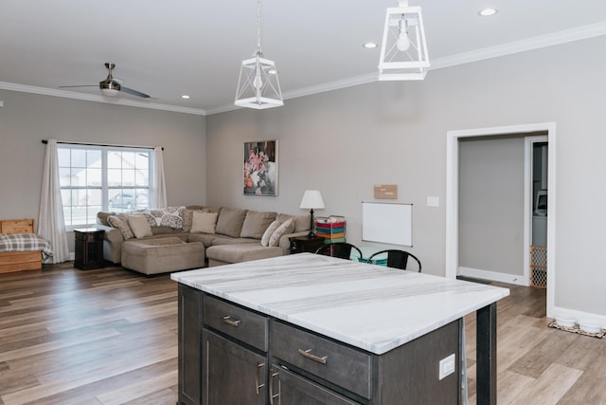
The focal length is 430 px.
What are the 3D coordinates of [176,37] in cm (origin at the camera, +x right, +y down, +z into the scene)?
(-127, -166, 432)

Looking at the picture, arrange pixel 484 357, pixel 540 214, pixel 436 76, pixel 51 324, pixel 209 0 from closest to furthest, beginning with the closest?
1. pixel 484 357
2. pixel 209 0
3. pixel 51 324
4. pixel 436 76
5. pixel 540 214

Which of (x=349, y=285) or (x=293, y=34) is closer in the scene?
(x=349, y=285)

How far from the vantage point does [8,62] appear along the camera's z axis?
5.29 metres

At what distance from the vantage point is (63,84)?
651 cm

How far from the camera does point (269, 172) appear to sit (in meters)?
7.39

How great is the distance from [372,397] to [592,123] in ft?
12.5

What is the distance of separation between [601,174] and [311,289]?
333 cm

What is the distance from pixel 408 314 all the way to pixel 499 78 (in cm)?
373

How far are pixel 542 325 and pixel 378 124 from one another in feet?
9.91

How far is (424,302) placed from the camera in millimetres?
1943

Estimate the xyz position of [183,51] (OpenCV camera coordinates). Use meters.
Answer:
(-1.34, -1.68, 4.80)

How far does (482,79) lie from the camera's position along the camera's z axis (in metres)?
4.71

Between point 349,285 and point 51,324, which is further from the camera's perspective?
point 51,324

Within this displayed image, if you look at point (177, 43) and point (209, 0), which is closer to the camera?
point (209, 0)

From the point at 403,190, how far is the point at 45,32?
4278 millimetres

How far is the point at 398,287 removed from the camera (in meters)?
2.20

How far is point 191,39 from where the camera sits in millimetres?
4375

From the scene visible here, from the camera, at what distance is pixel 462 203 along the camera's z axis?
6.46m

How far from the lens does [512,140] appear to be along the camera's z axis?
233 inches

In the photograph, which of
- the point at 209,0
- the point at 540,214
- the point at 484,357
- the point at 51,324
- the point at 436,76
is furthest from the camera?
the point at 540,214

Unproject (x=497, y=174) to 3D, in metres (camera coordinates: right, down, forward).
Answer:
(2.75, -0.40, 6.07)

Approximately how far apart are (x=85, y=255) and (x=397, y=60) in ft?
17.6
